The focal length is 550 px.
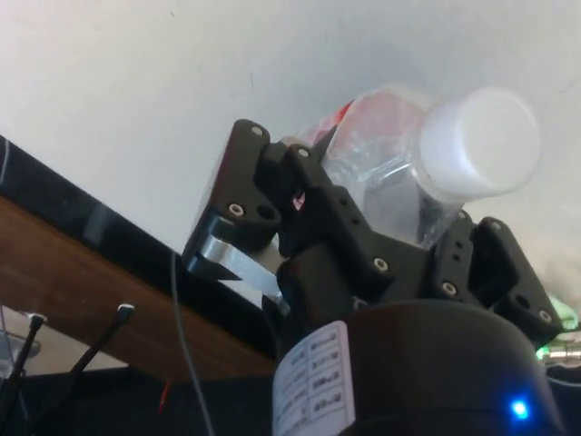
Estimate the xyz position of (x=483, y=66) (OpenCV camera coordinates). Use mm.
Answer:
(153, -129, 445)

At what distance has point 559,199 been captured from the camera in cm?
56.9

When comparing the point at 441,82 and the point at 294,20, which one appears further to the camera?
the point at 441,82

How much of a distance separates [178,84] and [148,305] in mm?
631

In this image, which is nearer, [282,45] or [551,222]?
[282,45]

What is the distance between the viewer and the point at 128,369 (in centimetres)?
150.6

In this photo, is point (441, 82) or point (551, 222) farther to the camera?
point (551, 222)

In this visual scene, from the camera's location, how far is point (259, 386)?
51.53 inches

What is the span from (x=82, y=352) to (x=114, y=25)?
1.167 m

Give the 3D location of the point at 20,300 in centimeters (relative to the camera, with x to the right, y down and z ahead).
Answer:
(-54.8, 14.5, 112.2)

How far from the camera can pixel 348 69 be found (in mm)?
465

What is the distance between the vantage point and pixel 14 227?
86.4cm

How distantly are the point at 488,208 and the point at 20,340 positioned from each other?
117.5 centimetres

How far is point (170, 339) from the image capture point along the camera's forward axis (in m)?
1.191

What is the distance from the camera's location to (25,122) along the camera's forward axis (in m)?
0.583

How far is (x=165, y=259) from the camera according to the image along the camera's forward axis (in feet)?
2.927

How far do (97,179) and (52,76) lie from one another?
6.23 inches

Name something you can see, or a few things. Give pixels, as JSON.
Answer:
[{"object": "white cap", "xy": [478, 143]}]
